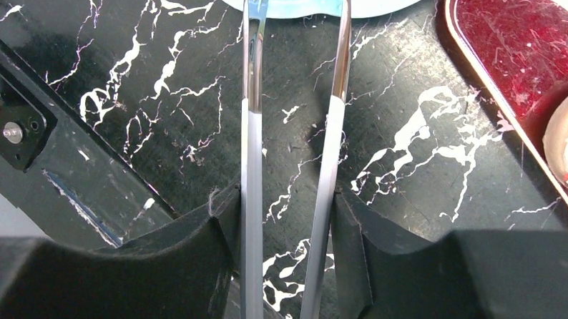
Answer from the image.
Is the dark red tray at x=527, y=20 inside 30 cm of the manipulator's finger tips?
Yes.
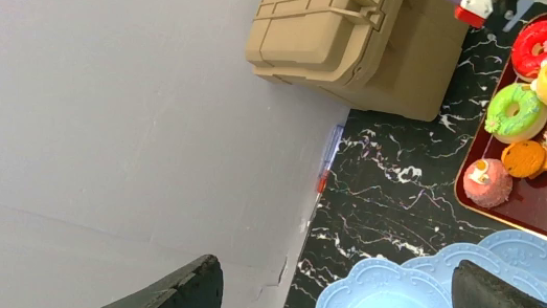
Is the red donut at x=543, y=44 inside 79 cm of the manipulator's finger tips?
Yes.
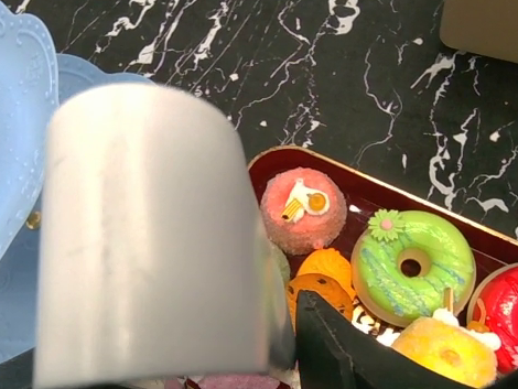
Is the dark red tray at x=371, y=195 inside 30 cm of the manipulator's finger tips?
Yes.
